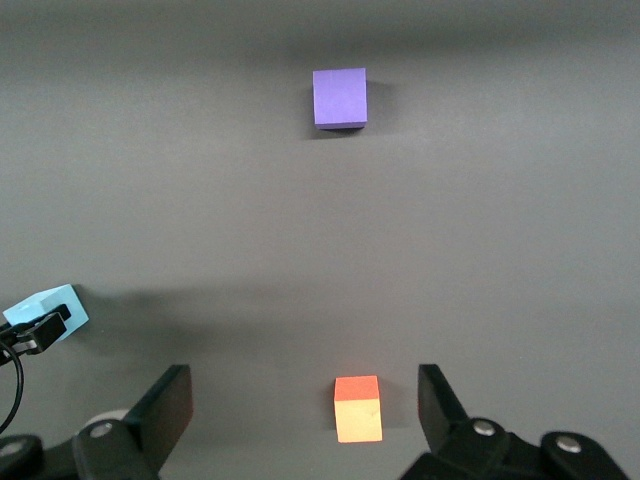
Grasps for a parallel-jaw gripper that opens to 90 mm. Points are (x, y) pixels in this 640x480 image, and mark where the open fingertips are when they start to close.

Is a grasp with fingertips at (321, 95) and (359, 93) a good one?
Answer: No

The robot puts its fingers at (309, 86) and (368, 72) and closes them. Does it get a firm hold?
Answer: Yes

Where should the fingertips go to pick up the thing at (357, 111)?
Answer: [[307, 102], [373, 100]]

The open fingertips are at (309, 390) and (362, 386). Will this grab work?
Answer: No

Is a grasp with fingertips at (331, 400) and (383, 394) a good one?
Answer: Yes

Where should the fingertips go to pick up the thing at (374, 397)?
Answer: [[329, 408], [386, 406]]

